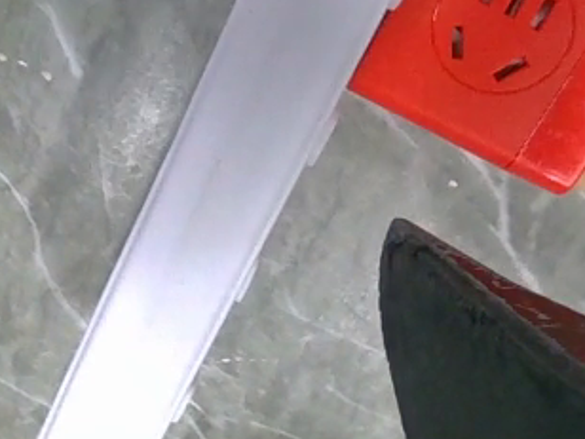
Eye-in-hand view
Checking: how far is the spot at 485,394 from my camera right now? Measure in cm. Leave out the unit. 10.6
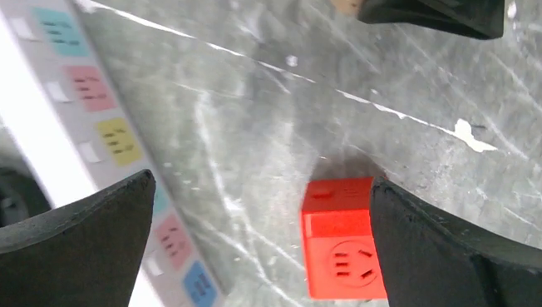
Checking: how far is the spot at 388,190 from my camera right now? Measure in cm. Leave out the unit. 12.5
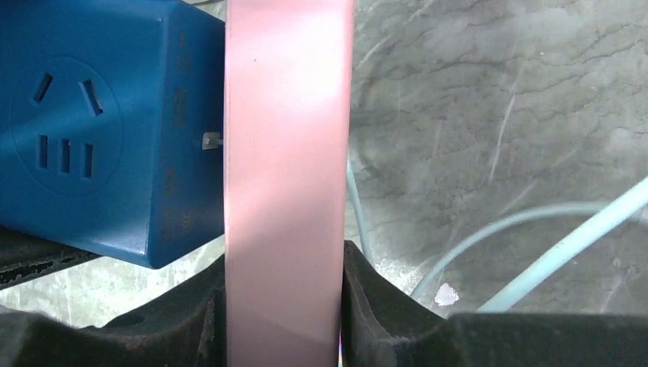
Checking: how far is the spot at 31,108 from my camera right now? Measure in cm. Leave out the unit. 9.0
